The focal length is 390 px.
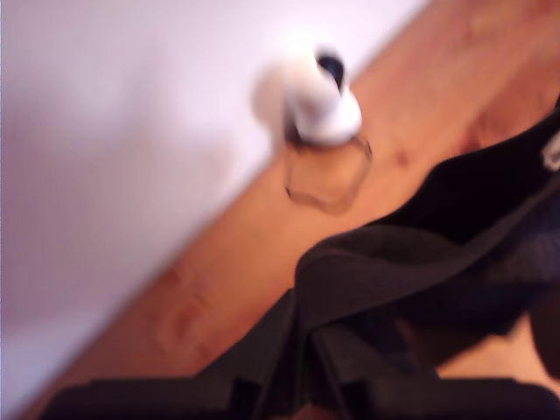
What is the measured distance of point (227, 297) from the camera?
0.465m

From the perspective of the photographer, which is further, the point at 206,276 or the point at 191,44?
the point at 206,276

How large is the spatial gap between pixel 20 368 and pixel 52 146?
0.906 ft

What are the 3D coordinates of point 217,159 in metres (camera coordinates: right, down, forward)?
(-0.092, -0.074, 0.501)

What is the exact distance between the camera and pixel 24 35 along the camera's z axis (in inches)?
12.35

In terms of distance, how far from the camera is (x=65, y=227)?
41.3 cm

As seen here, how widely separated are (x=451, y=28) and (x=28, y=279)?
615 mm

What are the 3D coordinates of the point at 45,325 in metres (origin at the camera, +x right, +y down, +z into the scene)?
(-0.279, 0.123, 0.456)

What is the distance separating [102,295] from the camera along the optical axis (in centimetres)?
48.8

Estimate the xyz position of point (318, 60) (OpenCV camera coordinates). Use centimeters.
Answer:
(3.3, -17.9, 45.0)

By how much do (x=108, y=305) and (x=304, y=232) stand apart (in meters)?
0.264

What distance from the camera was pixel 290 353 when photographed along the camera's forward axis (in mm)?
106

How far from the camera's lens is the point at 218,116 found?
47.1 cm

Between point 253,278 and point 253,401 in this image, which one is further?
point 253,278

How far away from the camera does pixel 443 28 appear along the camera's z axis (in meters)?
0.565

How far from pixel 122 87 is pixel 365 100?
0.315 m

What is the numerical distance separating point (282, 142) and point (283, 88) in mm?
75

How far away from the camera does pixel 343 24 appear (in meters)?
0.529

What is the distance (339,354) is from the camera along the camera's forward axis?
8.7cm

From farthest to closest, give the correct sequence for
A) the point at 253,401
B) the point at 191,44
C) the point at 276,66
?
the point at 276,66 → the point at 191,44 → the point at 253,401

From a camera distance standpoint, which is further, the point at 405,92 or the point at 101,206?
the point at 405,92

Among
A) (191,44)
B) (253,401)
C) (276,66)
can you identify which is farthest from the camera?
(276,66)

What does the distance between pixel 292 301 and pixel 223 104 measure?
15.44 inches
